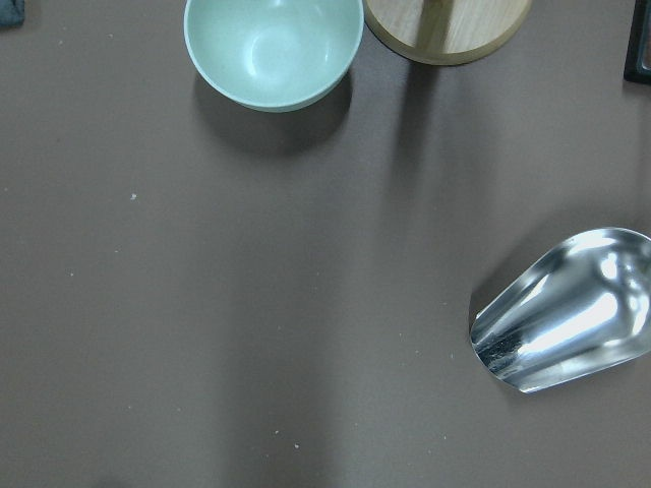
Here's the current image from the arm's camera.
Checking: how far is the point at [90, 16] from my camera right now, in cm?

41.7 centimeters

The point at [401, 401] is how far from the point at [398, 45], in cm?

29.2 centimeters

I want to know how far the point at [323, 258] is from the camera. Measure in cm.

38.8 centimeters

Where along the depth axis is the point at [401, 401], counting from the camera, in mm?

375 millimeters

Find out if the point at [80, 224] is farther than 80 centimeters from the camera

no

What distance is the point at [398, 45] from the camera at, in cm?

39.3 centimeters

